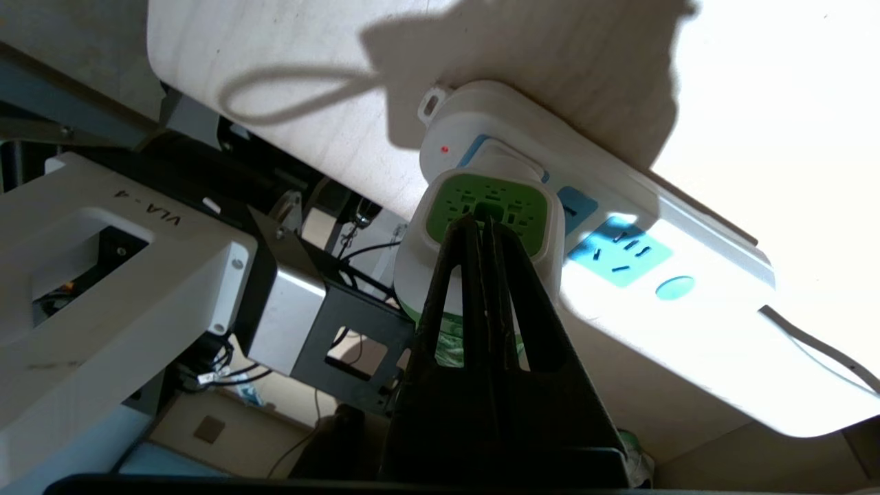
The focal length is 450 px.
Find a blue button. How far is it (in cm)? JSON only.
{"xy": [674, 289], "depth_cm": 28.3}
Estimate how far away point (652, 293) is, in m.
0.29
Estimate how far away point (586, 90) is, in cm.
24.1
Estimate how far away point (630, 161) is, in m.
0.26
